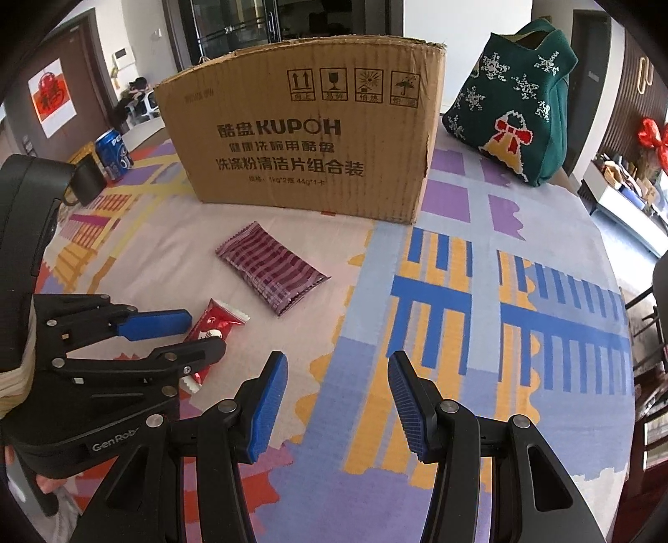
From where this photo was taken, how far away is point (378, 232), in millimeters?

209 mm or so.

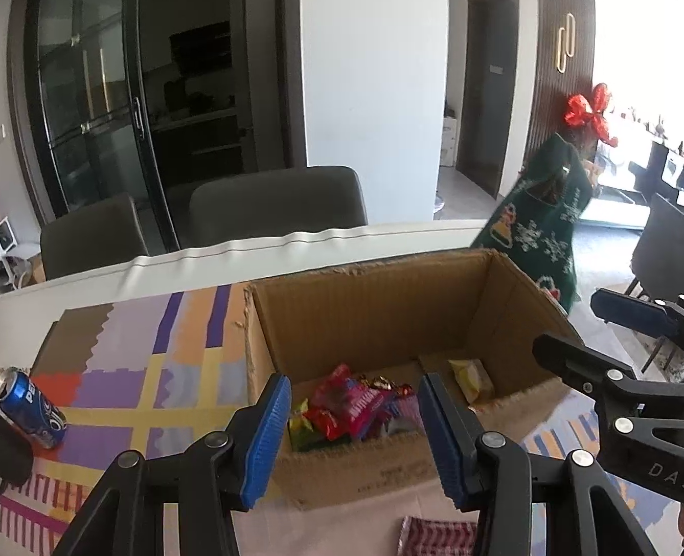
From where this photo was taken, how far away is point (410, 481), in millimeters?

216 mm or so.

